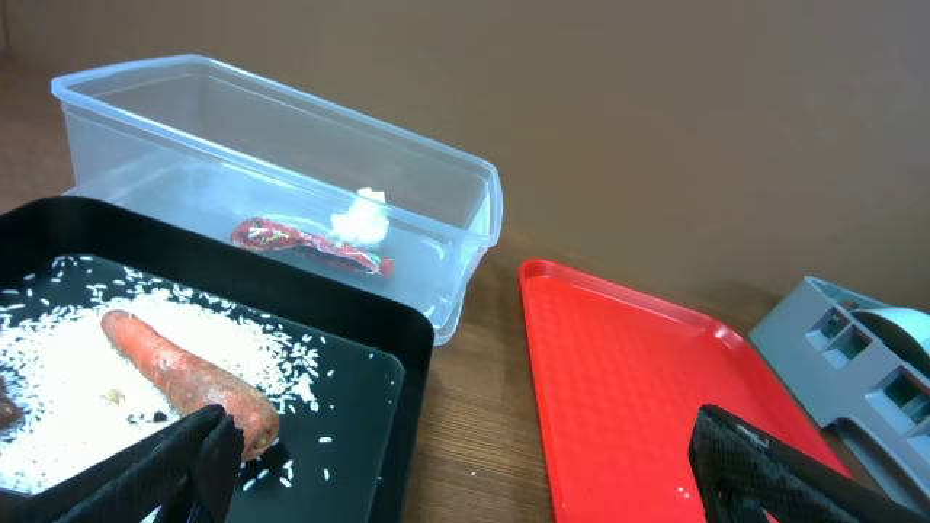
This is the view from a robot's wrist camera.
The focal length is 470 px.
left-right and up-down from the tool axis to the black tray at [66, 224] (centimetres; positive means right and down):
[-27.1, 4.4]
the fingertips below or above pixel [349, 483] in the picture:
above
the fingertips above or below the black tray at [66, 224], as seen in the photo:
below
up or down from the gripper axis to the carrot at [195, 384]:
down
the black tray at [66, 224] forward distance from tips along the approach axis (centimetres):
22.5
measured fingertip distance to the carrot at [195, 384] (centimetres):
20.6
